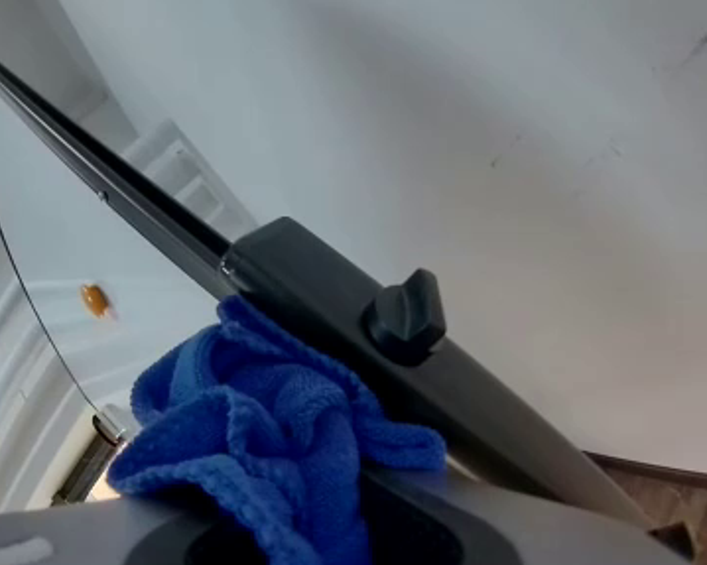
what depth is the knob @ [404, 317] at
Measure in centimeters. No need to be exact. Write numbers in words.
ten centimetres
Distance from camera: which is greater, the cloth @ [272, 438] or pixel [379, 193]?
pixel [379, 193]
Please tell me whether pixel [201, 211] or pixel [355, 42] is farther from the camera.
pixel [201, 211]
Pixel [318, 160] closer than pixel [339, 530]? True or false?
false
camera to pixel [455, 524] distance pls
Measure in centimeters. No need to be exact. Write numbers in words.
six centimetres
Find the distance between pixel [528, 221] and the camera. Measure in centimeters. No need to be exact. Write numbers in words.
forty-two centimetres
